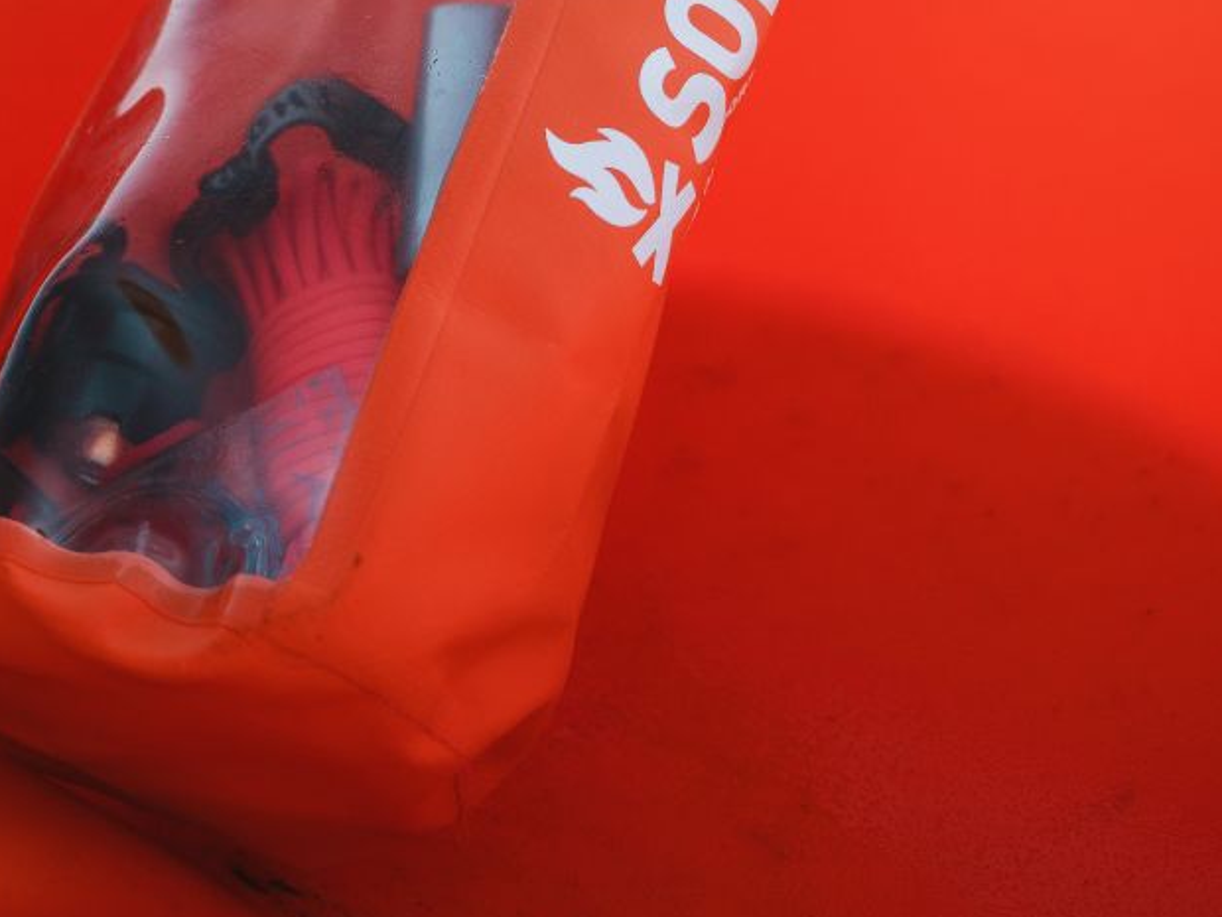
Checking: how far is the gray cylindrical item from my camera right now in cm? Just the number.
71.9
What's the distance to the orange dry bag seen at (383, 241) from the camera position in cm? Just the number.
71.9
